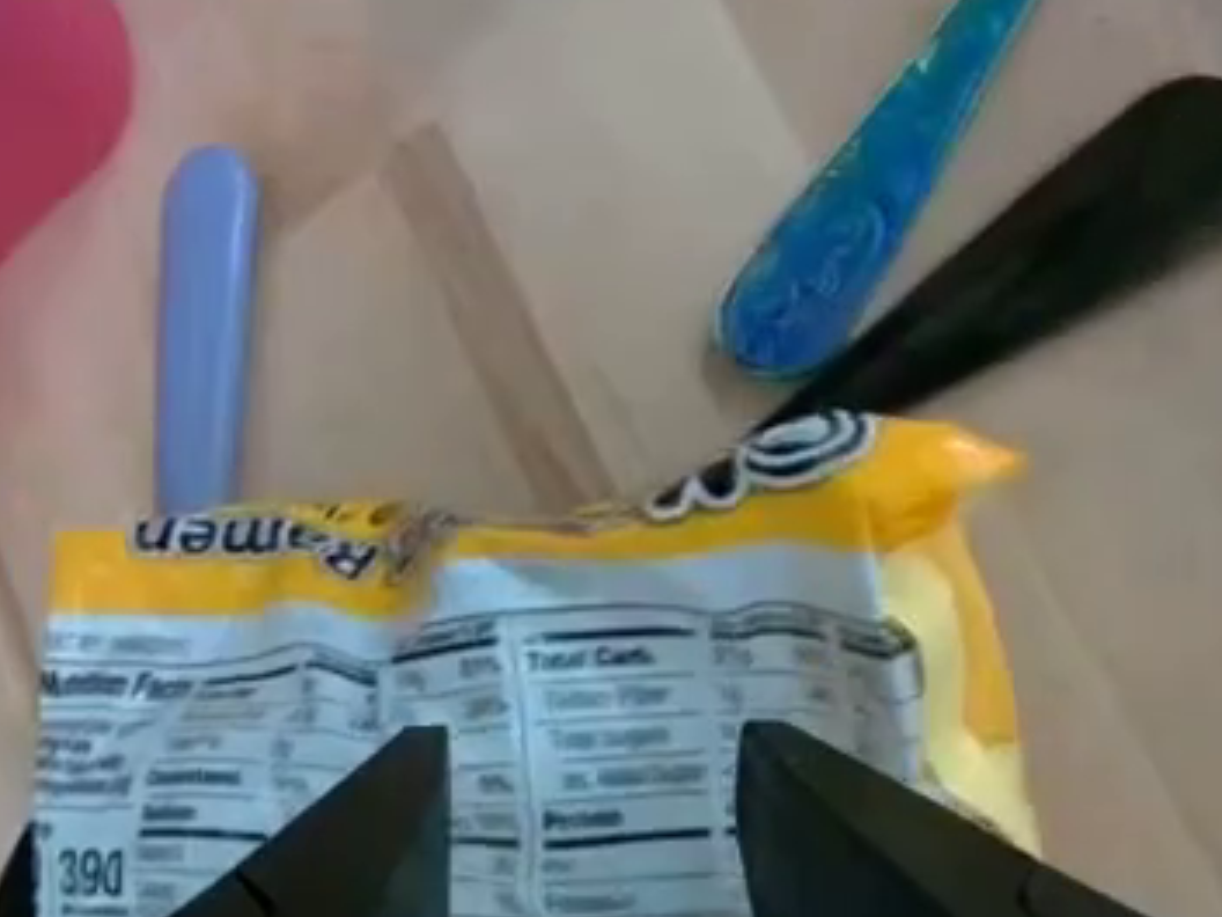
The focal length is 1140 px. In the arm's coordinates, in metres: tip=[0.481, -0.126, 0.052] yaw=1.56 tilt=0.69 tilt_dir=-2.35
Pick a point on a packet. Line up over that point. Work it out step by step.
Packet: pixel (515, 793)
Where the gripper would land: (690, 778)
Error right in the picture ≈ -0.019 m
Error up in the picture ≈ -0.002 m
Picture right, in the arm's axes = (cos(yaw), sin(yaw)) = (cos(1.56), sin(1.56)) = (0.011, 1.000)
Picture up, in the arm's axes = (-sin(yaw), cos(yaw)) = (-1.000, 0.011)
Move = error right · picture right + error up · picture up = -0.019 · (0.011, 1.000) + (-0.002) · (-1.000, 0.011) = (0.002, -0.019) m
Target = tip + move = (0.481, -0.126) + (0.002, -0.019) = (0.483, -0.145) m
Length of the move = √(0.002² + (-0.019)²) = 0.019 m
Lined up already (within 0.02 m)? 0.019 < 0.02, so yes
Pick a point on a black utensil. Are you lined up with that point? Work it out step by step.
Black utensil: pixel (1036, 234)
Where the gripper would land: (690, 778)
Error right in the picture ≈ 0.034 m
Error up in the picture ≈ 0.067 m
Picture right, in the arm's axes = (cos(yaw), sin(yaw)) = (cos(1.56), sin(1.56)) = (0.011, 1.000)
Picture up, in the arm's axes = (-sin(yaw), cos(yaw)) = (-1.000, 0.011)
Move = error right · picture right + error up · picture up = 0.034 · (0.011, 1.000) + 0.067 · (-1.000, 0.011) = (-0.067, 0.035) m
Target = tip + move = (0.481, -0.126) + (-0.067, 0.035) = (0.414, -0.091) m
Length of the move = √((-0.067)² + 0.035²) = 0.076 m
Lined up (within 0.02 m)? 0.076 ≥ 0.02, so no
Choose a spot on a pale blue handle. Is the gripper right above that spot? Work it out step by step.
Pale blue handle: pixel (203, 324)
Where the gripper would land: (690, 778)
Error right in the picture ≈ -0.097 m
Error up in the picture ≈ 0.074 m
Picture right, in the arm's axes = (cos(yaw), sin(yaw)) = (cos(1.56), sin(1.56)) = (0.011, 1.000)
Picture up, in the arm's axes = (-sin(yaw), cos(yaw)) = (-1.000, 0.011)
Move = error right · picture right + error up · picture up = -0.097 · (0.011, 1.000) + 0.074 · (-1.000, 0.011) = (-0.075, -0.096) m
Target = tip + move = (0.481, -0.126) + (-0.075, -0.096) = (0.406, -0.222) m
Length of the move = √((-0.075)² + (-0.096)²) = 0.122 m
Lined up (within 0.02 m)? 0.122 ≥ 0.02, so no
